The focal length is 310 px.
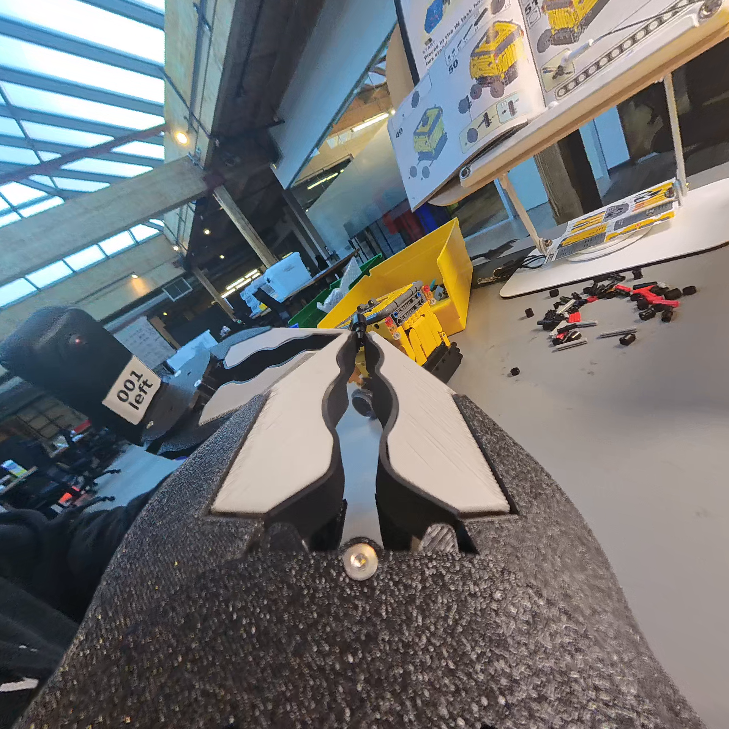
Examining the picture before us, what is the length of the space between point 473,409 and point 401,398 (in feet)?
0.07

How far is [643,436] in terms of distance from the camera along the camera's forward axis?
0.569ft

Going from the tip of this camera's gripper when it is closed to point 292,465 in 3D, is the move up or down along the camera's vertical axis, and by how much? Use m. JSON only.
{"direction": "down", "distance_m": 0.038}

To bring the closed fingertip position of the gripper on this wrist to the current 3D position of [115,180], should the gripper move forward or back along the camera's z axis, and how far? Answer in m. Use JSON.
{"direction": "forward", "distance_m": 4.817}

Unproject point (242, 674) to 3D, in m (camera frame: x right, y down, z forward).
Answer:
(-0.016, 0.041, 0.040)

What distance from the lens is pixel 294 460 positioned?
0.07m

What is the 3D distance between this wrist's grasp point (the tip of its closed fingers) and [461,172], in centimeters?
31.4

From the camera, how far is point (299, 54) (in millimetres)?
4229

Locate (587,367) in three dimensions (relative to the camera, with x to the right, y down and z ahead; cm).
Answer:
(17.4, 0.3, 23.8)

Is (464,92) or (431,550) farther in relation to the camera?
(464,92)

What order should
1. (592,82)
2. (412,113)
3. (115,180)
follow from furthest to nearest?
(115,180), (412,113), (592,82)

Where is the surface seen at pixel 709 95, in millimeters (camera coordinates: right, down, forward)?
(1661, -1297, 1474)

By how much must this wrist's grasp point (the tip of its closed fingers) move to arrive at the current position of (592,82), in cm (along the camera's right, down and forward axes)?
(19.5, -22.7, 10.9)

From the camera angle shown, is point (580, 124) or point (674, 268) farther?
point (580, 124)

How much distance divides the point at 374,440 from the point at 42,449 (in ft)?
16.62

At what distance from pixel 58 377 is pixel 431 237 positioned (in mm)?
597

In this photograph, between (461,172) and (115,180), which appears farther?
(115,180)

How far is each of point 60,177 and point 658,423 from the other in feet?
22.34

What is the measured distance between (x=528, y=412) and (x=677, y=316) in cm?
12.9

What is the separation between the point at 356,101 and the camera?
14.539 ft

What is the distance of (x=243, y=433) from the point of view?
0.08 metres

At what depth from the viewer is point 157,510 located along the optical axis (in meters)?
0.06

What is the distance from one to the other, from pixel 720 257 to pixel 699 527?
0.25 metres

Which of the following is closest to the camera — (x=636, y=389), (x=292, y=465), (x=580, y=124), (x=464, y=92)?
(x=292, y=465)

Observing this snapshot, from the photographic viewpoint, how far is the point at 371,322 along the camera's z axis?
30.1cm

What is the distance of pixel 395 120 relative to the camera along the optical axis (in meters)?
0.42

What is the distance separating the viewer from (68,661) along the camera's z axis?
45 millimetres
